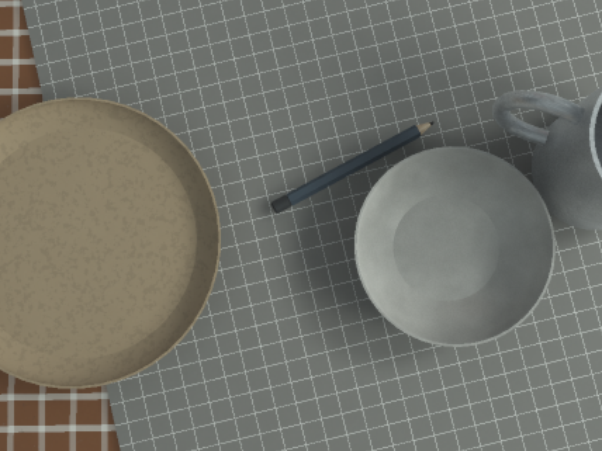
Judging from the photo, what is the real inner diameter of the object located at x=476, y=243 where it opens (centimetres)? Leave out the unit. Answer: 11.7
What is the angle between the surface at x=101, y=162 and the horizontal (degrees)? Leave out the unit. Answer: 0
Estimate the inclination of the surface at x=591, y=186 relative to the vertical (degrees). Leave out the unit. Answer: 1
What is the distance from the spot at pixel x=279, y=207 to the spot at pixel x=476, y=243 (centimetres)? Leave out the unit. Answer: 12.7
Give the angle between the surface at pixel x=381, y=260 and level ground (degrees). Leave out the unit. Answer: 35
